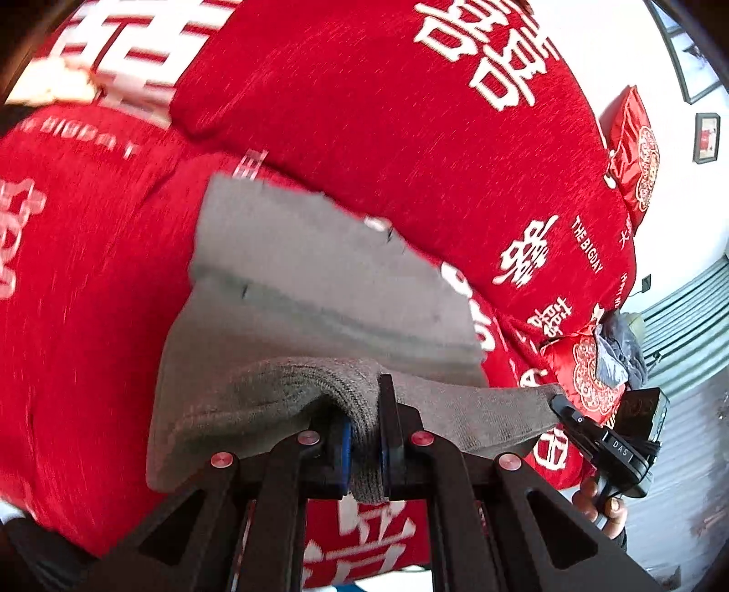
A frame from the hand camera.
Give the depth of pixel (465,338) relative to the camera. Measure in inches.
16.4 inches
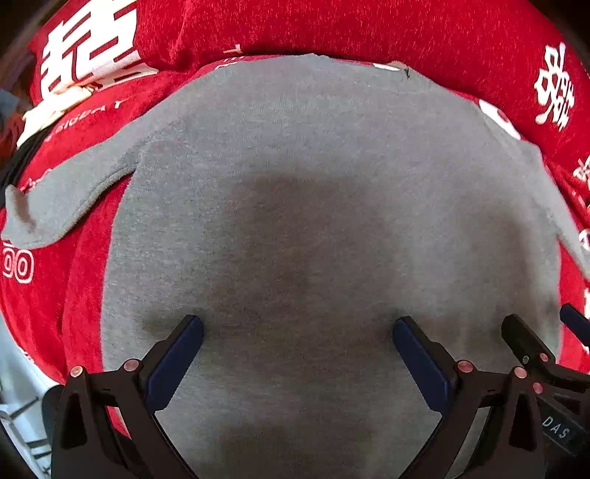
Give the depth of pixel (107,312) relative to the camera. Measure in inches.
4.3 inches
